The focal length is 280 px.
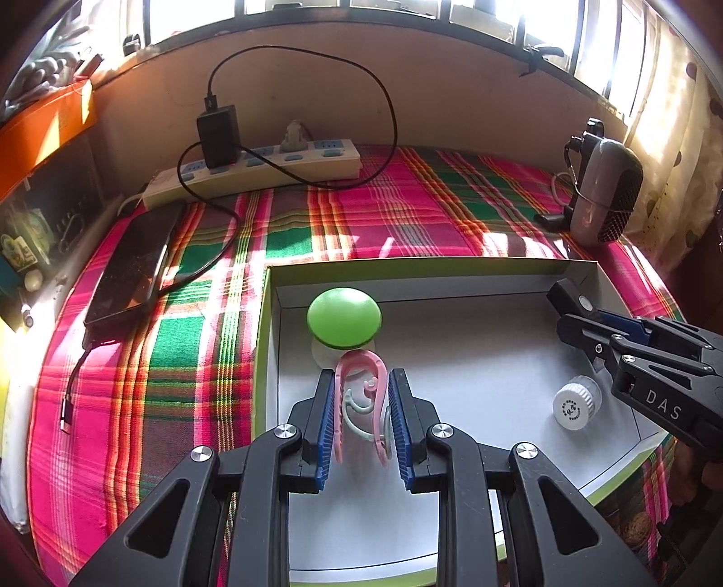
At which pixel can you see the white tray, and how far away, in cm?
[497, 289], 17.1 cm

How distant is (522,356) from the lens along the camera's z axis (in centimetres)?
14.8

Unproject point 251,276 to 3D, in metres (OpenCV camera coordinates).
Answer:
(-0.075, -0.021, 0.179)

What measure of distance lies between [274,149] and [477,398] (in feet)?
1.052

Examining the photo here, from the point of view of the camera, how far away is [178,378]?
0.425 feet

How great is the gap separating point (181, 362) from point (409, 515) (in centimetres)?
14.5

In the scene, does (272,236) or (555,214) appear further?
(555,214)

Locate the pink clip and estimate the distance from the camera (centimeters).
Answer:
(363, 362), 12.0 centimeters

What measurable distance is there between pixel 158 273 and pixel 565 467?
0.291 metres

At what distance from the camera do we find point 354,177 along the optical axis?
276 millimetres

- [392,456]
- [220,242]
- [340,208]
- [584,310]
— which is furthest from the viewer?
[340,208]

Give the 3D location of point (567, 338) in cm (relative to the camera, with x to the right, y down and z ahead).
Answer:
(13.0, 2.0, 14.0)

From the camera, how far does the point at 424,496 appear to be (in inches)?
3.99

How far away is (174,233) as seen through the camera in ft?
0.666

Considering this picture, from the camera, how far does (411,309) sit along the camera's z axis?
16.5cm

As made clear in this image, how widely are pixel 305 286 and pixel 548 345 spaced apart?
159 mm

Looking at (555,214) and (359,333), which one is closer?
(359,333)

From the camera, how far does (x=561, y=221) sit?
25.5cm

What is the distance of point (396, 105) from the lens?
318mm
